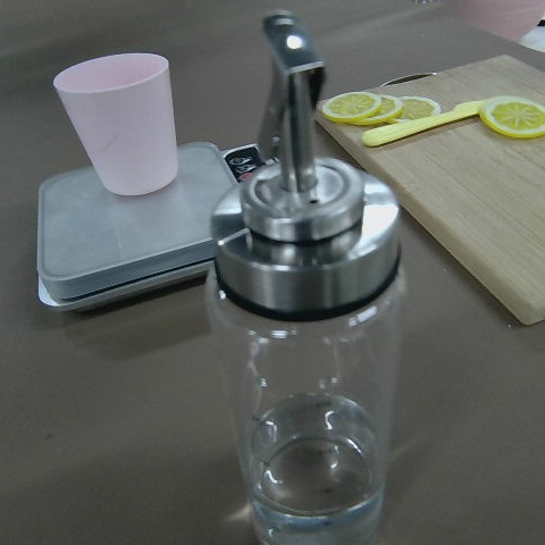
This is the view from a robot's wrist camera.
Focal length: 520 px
gripper opening for the cup located at (114, 95):
64 mm
est. length of the cup located at (114, 95):
102 mm
